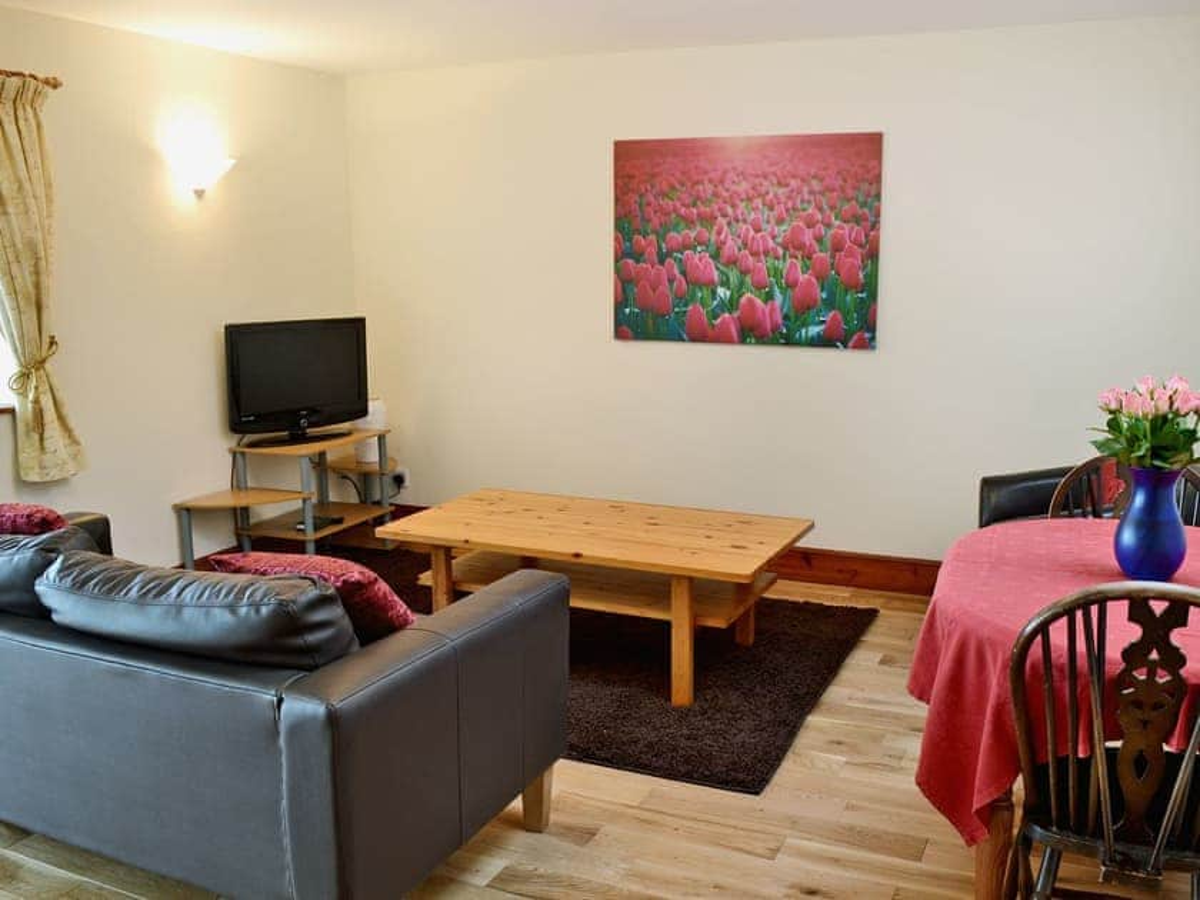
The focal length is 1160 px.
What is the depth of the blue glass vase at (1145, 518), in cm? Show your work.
Edges: (1150, 467), (1150, 581)
Real span ~ 24.5 cm
Span in the image = 581 - 467 = 114 px
Distance = focal length * real span / span in the image = 1160 * 24.5 / 114 = 249.3 cm
